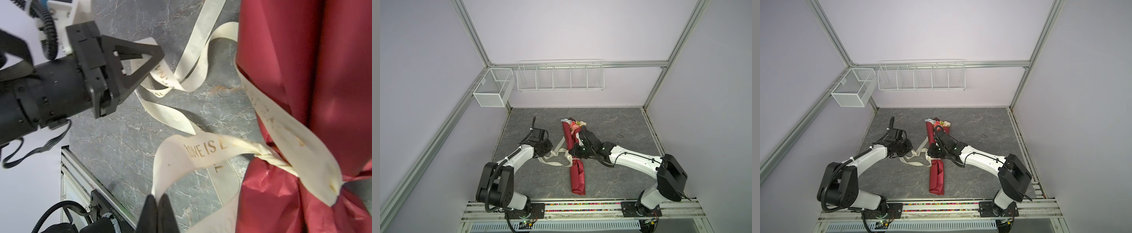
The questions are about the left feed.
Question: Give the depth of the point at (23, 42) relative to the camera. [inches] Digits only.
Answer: 4.8

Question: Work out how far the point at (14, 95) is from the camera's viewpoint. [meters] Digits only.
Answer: 0.138

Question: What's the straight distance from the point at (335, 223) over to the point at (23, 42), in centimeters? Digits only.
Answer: 23.5

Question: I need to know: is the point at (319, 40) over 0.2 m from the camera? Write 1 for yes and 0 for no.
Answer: 0

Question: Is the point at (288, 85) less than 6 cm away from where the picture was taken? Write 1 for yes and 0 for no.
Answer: 0

